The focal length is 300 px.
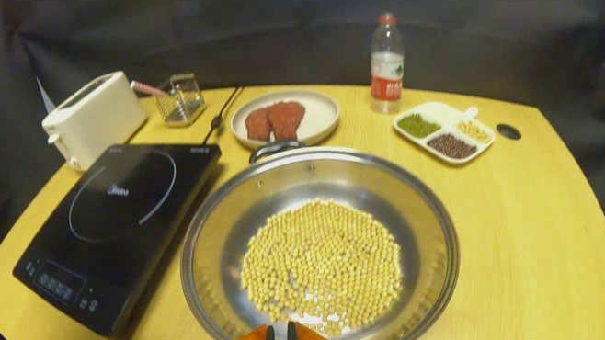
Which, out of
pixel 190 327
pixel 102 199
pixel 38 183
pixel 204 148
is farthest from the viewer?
pixel 38 183

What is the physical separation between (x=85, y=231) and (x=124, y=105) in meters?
0.380

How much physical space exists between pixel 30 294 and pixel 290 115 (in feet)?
1.998

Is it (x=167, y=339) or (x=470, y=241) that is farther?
(x=470, y=241)

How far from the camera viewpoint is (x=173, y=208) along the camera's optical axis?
35.1 centimetres

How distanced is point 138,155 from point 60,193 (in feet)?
0.832

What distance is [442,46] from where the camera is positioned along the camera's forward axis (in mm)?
562

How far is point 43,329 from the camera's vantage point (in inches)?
9.38

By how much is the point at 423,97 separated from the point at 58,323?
2.762 ft

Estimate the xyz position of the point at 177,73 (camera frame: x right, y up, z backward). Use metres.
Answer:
(-0.331, 0.314, -0.722)

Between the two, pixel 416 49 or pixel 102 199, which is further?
pixel 416 49

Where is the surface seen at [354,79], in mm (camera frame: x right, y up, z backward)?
(129, 252, -684)

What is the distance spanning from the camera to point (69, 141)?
1.416 feet

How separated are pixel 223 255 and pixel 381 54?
0.466 meters

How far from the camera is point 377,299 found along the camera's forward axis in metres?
0.270

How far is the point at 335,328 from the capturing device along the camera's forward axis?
0.824ft

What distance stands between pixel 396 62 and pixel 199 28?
47.2cm

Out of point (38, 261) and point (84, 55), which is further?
point (84, 55)

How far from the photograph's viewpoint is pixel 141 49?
662 millimetres

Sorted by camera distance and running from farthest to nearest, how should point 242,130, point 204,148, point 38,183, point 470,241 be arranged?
point 38,183 → point 242,130 → point 204,148 → point 470,241

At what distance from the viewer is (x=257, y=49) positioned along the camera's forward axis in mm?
664

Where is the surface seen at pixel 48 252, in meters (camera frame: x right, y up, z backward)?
(-0.353, -0.117, -0.280)

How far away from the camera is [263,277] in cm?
30.0
